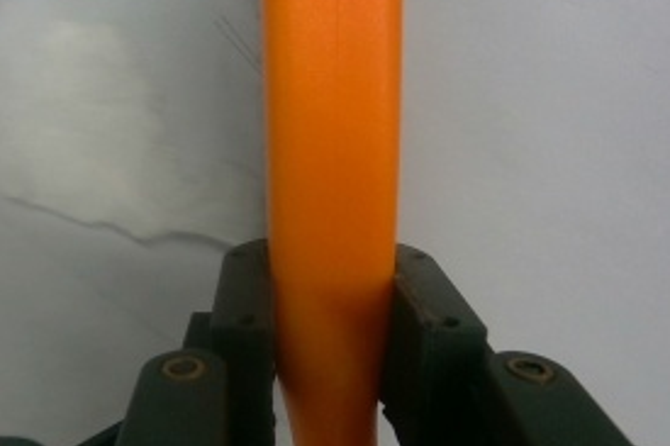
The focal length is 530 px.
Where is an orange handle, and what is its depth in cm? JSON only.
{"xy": [335, 147], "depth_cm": 8.2}
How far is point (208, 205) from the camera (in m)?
0.15
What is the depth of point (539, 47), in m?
0.16
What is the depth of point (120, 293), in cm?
15.6
